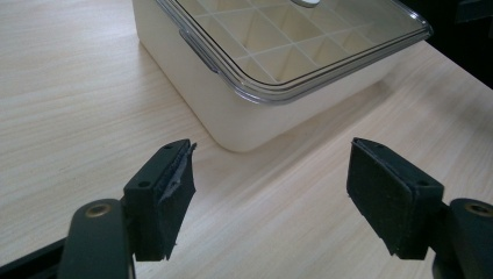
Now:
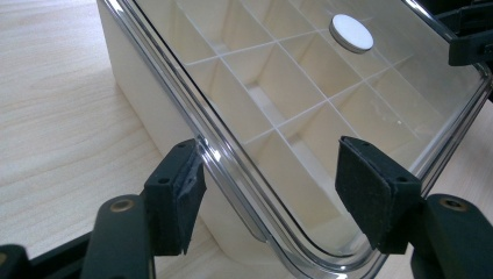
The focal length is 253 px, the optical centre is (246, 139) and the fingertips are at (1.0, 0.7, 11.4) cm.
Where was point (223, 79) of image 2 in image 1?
[215, 28]
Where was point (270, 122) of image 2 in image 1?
[246, 51]
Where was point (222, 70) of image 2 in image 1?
[214, 23]
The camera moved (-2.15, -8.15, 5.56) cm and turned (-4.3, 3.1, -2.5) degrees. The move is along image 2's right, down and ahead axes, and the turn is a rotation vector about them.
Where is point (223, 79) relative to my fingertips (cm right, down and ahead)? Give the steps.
Match in image 1: (215, 28)
Lens distortion: small
Corrected for the turn = (215, 28) rotated by (4.3, -3.1, 2.5) degrees = (205, 2)
Shift in y = 2 − 79 = -77 px
Pixels from centre = 2 − 139 = -137 px
Depth = (focal length × move down − pixels from centre × move ahead) ÷ shift = (253 × (-8.15) − (-137) × 5.56) ÷ (-77) = (-2061.95 − (-761.72)) ÷ (-77) = -1300.23 ÷ (-77) = 16.9 cm
Right of the camera = (x − centre x) × depth ÷ focal length = (223 − 246) × 16.9 ÷ 253 = -1.5 cm
Down from the camera = (y − centre y) × depth ÷ focal length = (79 − 139) × 16.9 ÷ 253 = -4.0 cm
Offset = (right, down, depth) − fingertips = (-1.5, -4.0, 16.9) − (1.0, 0.7, 11.4) = (-2.5, -4.7, 5.5) cm
Between the fingers? no
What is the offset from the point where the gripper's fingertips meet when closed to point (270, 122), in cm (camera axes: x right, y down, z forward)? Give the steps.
Match in image 1: (246, 51)
Lens distortion: small
Corrected for the turn = (246, 51) rotated by (4.3, -3.1, 2.5) degrees = (236, 29)
Shift in y = 29 − 122 = -93 px
Pixels from centre = 29 − 139 = -110 px
Depth = (focal length × move down − pixels from centre × move ahead) ÷ shift = (253 × (-8.15) − (-110) × 5.56) ÷ (-93) = (-2061.95 − (-611.6)) ÷ (-93) = -1450.35 ÷ (-93) = 15.6 cm
Right of the camera = (x − centre x) × depth ÷ focal length = (270 − 246) × 15.6 ÷ 253 = 1.5 cm
Down from the camera = (y − centre y) × depth ÷ focal length = (122 − 139) × 15.6 ÷ 253 = -1.0 cm
Offset = (right, down, depth) − fingertips = (1.5, -1.0, 15.6) − (1.0, 0.7, 11.4) = (0.5, -1.7, 4.2) cm
Between the fingers? no
